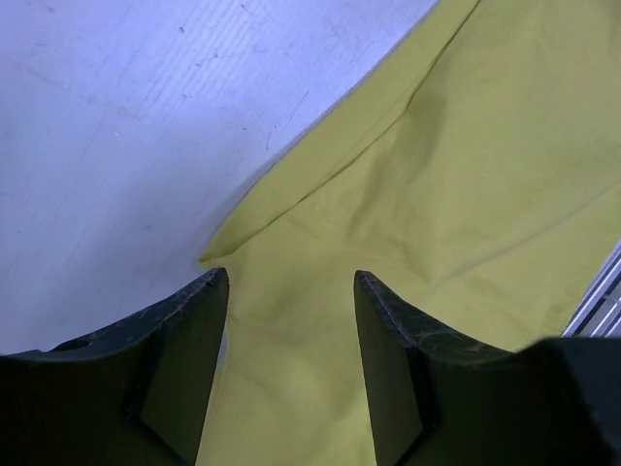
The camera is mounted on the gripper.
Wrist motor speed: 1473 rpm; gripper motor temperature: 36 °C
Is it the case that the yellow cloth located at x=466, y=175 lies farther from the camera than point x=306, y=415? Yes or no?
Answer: no
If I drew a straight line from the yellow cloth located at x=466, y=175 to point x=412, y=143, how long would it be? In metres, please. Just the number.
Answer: 0.038
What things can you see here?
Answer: I can see a yellowish cloth, a pale surface, two dark gripper fingers and part of something striped and metallic-looking at the right edge.
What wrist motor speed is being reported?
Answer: 1473 rpm
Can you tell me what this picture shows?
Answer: Two dark gripper fingers are positioned over a piece of fabric with a hemmed edge, lying on a pale, scuffed surface.
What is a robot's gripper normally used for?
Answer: It is used for grasping, holding and moving objects.
